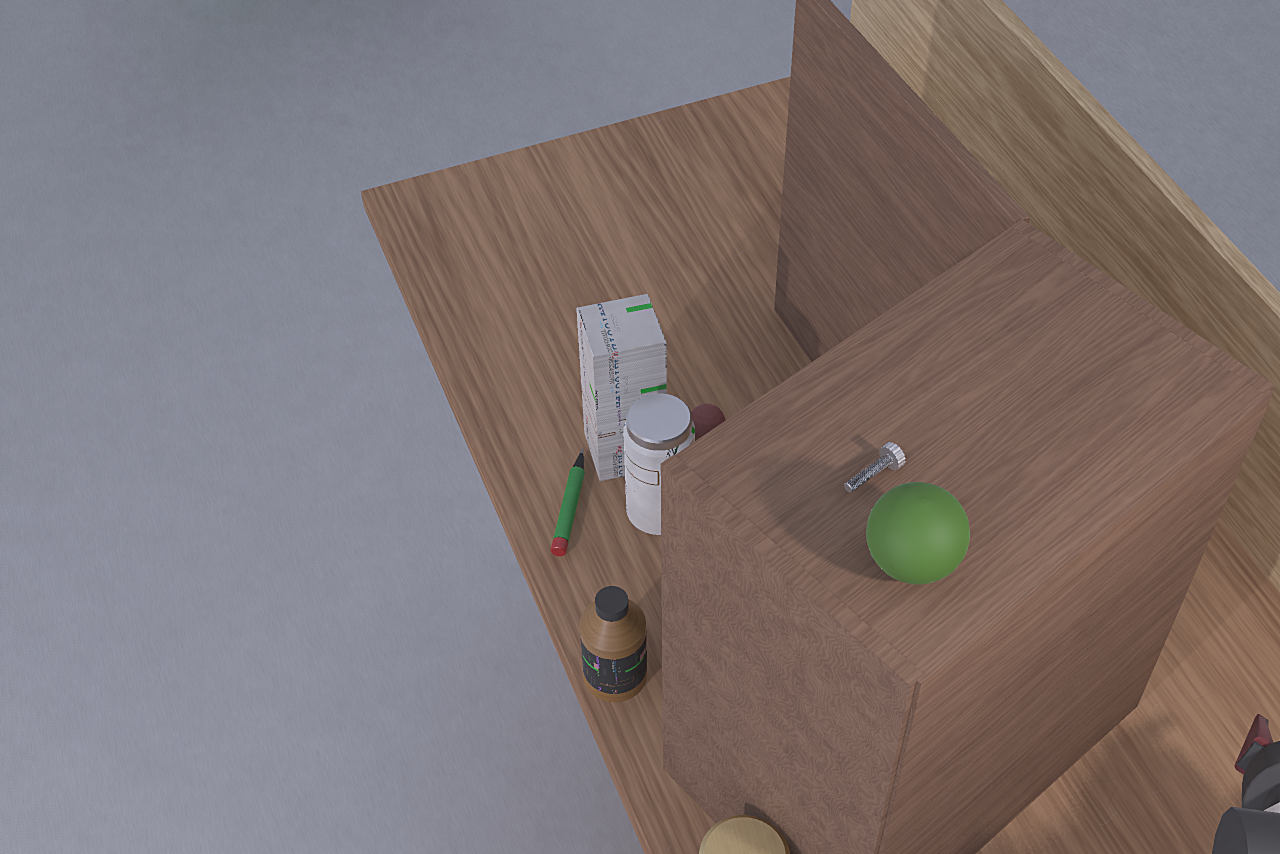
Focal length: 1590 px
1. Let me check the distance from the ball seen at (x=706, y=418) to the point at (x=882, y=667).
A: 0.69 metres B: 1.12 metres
A
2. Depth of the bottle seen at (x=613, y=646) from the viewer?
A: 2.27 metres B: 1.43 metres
B
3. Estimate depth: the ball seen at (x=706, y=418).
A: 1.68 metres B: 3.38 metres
A
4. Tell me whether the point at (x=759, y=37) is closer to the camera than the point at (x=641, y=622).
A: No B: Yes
A
